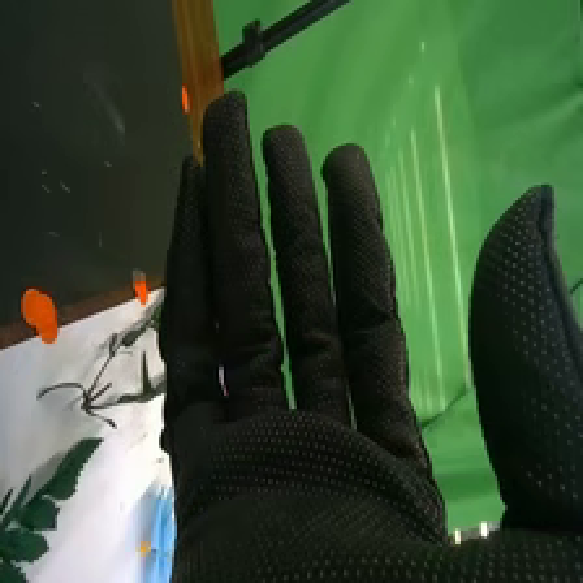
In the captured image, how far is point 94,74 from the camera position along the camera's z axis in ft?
0.802

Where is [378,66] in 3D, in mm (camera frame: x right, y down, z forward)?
(348, -519, 1210)

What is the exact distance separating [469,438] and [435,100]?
815 mm

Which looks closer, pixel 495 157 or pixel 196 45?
pixel 196 45

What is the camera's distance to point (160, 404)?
26.4 cm

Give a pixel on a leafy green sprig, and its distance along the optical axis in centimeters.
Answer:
(42, 511), 16.5 centimeters

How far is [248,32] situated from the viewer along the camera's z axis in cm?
48.3

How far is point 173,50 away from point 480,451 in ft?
4.644

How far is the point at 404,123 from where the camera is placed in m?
1.208

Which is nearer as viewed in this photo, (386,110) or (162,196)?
(162,196)

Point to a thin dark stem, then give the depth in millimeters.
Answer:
(89,399), 203 millimeters

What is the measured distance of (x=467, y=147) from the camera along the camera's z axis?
1.175m

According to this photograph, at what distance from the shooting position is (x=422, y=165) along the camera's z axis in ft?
3.976

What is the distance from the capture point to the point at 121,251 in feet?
0.804

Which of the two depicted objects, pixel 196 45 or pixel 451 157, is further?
pixel 451 157

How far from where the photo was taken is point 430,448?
129.6 cm

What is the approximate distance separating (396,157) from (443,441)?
723 mm

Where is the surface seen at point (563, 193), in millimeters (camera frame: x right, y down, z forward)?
(1044, -209, 1132)

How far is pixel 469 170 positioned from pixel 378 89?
0.411 meters
